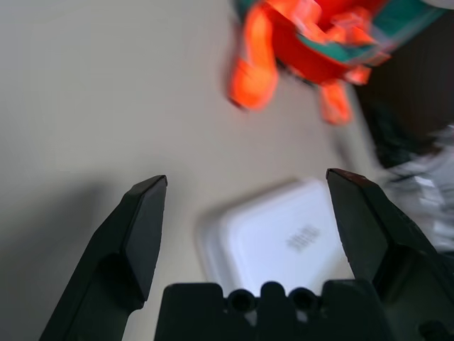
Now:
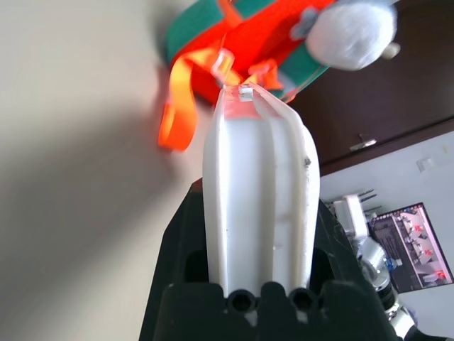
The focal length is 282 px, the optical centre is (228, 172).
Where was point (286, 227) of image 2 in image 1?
moved
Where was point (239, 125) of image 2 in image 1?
moved
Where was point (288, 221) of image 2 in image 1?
moved
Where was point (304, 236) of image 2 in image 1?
moved
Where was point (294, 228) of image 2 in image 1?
moved
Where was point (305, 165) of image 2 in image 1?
moved
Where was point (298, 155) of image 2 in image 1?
moved
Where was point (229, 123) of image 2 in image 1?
moved
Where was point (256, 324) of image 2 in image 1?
on the gripper
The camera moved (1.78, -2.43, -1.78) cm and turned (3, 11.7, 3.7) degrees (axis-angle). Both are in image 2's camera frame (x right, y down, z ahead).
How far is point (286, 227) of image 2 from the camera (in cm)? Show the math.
In image 1: it moved, so can't triangulate
Depth by eye ≈ 7.3 cm
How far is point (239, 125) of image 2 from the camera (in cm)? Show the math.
In image 1: it moved, so can't triangulate
Depth by eye ≈ 7.5 cm
